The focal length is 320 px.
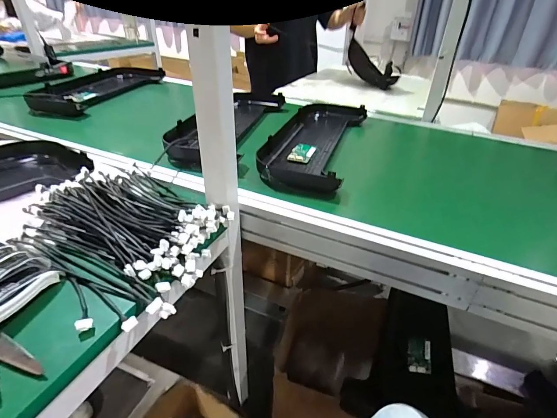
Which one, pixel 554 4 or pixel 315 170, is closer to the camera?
pixel 315 170

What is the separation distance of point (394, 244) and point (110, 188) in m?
0.473

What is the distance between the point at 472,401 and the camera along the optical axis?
0.876 metres

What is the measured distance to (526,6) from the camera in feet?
6.574

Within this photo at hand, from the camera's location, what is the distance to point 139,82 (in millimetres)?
1275

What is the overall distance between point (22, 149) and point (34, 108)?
0.371 metres

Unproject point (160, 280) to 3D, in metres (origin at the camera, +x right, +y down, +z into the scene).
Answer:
(-0.146, 0.090, 0.425)

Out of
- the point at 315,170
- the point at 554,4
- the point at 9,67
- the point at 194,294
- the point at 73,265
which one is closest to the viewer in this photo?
the point at 73,265

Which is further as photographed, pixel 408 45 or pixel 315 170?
pixel 408 45

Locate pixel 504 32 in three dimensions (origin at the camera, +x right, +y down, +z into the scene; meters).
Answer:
(1.617, -1.259, 2.149)

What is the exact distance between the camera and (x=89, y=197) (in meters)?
0.535

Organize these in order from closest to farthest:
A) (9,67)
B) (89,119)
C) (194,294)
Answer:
(89,119), (194,294), (9,67)

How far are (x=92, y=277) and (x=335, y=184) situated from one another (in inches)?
15.45

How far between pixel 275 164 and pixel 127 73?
887 mm

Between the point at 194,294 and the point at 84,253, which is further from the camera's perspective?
the point at 194,294

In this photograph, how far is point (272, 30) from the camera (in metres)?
1.277

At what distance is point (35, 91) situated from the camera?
0.997 m

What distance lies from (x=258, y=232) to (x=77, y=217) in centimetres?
28.0

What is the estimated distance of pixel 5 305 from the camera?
1.214 feet

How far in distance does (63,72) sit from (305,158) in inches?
43.33

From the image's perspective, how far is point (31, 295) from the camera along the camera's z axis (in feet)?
1.295

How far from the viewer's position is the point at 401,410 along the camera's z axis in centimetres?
50.8

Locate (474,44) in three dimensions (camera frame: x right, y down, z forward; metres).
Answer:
(1.475, -1.235, 2.289)
